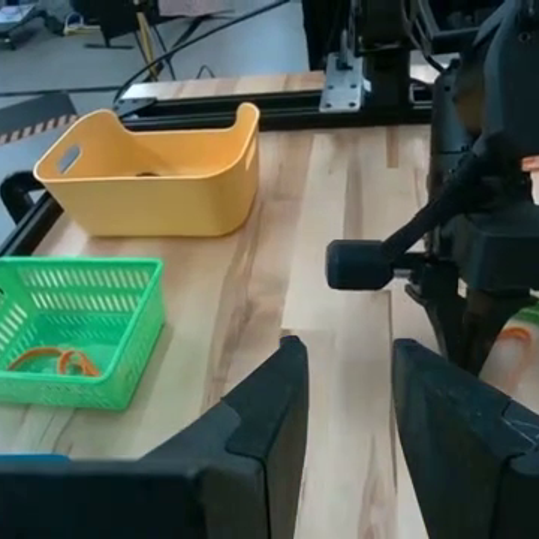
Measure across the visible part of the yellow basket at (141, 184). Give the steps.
Physical size ~ 21.1 cm
Edge pixels: (35, 169), (258, 169)
Size in the image = 258 - 35 = 223 px
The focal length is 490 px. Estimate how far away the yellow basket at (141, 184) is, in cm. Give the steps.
Depth = focal length * physical size / size in the image = 490 * 21.1 / 223 = 46.4 cm
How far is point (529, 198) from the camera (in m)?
0.268
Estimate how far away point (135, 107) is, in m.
0.669
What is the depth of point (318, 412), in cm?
32.9
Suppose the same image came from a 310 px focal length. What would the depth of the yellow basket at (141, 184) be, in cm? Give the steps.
Depth = focal length * physical size / size in the image = 310 * 21.1 / 223 = 29.3 cm
